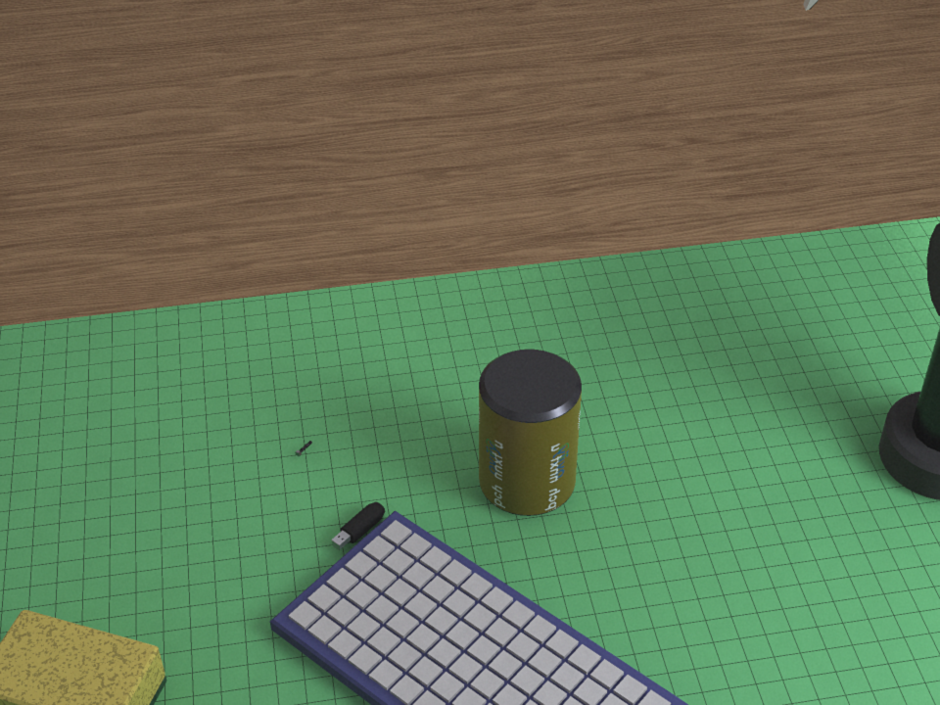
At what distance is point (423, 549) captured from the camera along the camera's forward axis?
105.3 cm

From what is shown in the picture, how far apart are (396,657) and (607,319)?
0.394m

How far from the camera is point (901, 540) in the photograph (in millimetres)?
1078

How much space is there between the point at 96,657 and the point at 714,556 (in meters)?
0.442

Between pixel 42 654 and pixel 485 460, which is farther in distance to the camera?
pixel 485 460

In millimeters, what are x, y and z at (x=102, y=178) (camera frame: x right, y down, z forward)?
(-748, -354, 2965)

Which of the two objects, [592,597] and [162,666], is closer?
[162,666]

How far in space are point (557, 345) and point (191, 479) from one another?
0.325 meters

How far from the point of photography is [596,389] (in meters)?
1.193

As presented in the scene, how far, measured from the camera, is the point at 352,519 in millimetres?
1080

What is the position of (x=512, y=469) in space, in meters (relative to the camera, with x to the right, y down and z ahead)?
(0.031, 0.085, 1.059)

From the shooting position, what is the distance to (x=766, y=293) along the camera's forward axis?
127.8 cm

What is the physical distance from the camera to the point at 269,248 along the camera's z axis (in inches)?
110.31

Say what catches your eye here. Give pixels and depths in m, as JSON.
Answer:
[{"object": "plug", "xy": [358, 525], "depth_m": 1.075}]

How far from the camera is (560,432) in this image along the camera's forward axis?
103.8 cm

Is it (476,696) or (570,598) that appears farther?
(570,598)

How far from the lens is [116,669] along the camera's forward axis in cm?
95.5

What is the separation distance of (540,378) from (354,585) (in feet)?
0.649
